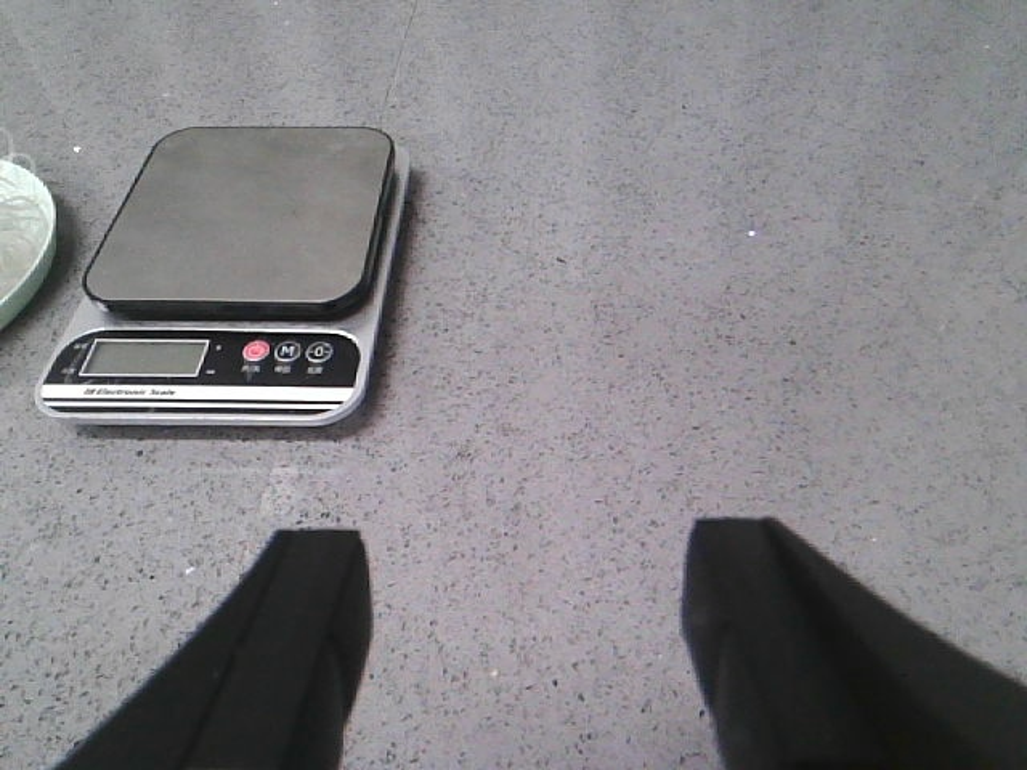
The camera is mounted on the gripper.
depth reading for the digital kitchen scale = 37.8 centimetres.
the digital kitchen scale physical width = 14.2 centimetres.
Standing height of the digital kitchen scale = 3.8 centimetres.
